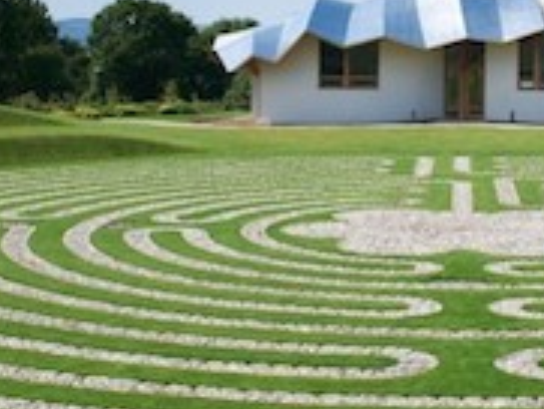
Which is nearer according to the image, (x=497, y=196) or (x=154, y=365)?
(x=154, y=365)

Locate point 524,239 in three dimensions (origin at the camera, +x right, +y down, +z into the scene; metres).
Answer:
(4.83, 0.67, 24.16)

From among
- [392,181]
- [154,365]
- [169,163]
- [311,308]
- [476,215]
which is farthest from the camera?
[169,163]

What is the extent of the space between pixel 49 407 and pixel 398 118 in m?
58.5

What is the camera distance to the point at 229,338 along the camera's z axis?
54.4ft

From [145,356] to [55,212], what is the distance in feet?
44.1

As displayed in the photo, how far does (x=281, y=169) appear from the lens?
40043mm

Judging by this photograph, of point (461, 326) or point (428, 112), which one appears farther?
point (428, 112)

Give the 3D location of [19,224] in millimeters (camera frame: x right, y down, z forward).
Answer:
(-5015, 369, 26763)

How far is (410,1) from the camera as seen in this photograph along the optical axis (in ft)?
237

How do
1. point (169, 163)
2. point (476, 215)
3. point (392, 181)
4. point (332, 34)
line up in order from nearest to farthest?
point (476, 215) < point (392, 181) < point (169, 163) < point (332, 34)

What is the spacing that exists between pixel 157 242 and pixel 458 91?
5025 centimetres

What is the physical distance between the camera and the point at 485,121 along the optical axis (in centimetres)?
7113

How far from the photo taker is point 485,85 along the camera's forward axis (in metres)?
71.0

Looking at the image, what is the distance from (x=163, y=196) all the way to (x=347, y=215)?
5.62 metres

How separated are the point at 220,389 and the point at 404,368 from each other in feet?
7.09

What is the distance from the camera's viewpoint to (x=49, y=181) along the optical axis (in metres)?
35.8

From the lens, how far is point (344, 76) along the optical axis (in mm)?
70699

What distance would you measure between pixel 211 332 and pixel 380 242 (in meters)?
7.70

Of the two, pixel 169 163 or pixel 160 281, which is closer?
pixel 160 281

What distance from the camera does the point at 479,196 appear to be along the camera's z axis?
3134 centimetres

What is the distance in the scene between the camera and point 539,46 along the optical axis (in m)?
70.1

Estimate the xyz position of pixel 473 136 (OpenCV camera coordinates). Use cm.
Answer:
(842, -281, 5290)
